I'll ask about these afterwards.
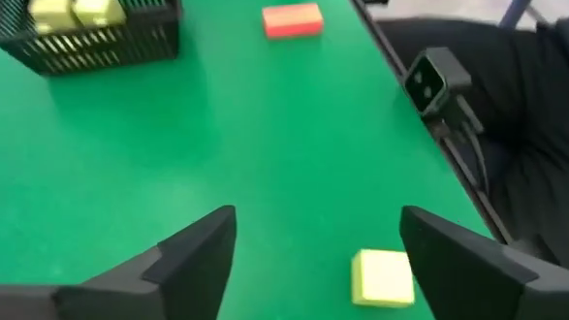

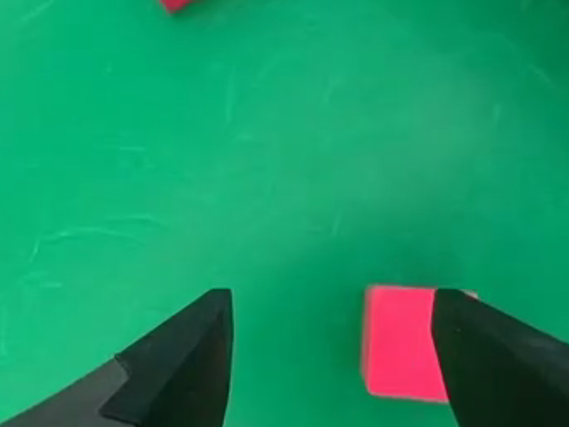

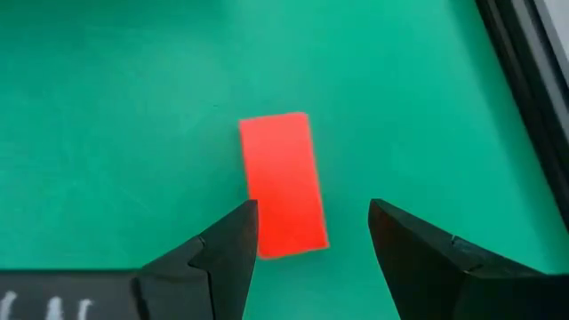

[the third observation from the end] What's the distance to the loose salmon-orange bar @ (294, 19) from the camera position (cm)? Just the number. 35.1
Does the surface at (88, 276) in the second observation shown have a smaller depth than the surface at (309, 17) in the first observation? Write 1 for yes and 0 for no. 1
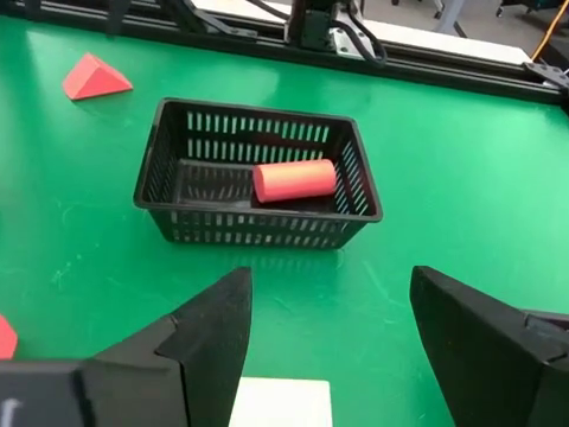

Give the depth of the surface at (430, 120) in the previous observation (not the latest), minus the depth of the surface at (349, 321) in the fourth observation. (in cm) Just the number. -10.2
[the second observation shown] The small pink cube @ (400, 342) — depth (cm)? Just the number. 17.4
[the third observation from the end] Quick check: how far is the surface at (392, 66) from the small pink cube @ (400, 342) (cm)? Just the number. 9.7
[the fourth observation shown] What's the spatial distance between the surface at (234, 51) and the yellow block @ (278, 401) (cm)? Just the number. 39.7
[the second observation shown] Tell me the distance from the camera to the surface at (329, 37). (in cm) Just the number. 19.7
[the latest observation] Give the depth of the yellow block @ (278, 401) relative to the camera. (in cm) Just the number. 17.9
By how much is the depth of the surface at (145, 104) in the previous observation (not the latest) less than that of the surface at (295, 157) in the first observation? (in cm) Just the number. 16.0
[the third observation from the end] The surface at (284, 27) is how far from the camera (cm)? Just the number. 19.9
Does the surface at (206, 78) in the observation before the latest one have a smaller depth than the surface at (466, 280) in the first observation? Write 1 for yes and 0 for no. 0
